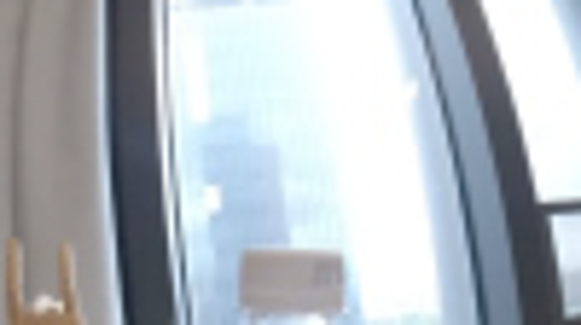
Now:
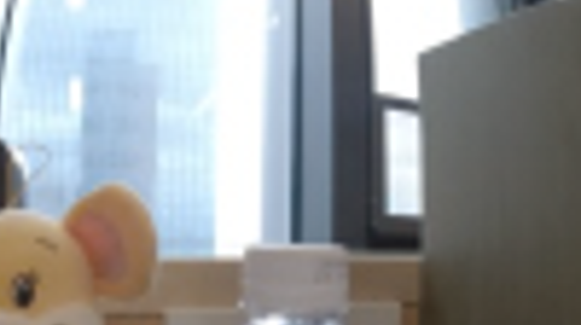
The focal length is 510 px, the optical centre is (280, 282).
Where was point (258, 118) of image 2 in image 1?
[436, 245]
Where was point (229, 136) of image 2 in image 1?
[413, 268]
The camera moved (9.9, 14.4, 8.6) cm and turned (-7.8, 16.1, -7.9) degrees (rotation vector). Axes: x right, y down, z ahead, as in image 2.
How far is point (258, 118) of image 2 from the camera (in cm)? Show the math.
Match in image 1: (436, 245)
Lens distortion: too large to triangulate
Depth ~ 106.6 cm
